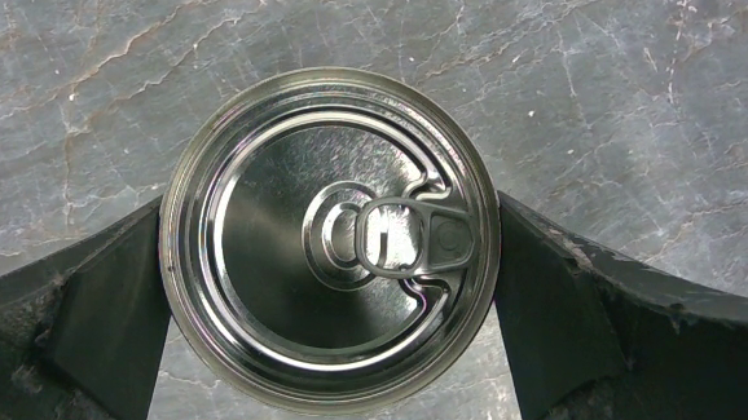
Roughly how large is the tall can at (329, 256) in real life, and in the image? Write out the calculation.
Physical size ≈ 8.4 cm
Edge pixels: (329, 69), (329, 412)
Size in pixels = 412 - 69 = 343 px
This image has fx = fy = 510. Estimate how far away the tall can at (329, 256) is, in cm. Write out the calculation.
Depth = focal length × physical size / size in pixels = 510 × 8.4 / 343 = 12.5 cm
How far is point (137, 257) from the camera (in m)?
0.109
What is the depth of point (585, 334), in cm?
8.3
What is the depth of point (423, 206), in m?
0.126
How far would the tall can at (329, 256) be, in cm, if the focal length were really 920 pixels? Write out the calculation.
Depth = focal length × physical size / size in pixels = 920 × 8.4 / 343 = 22.5 cm
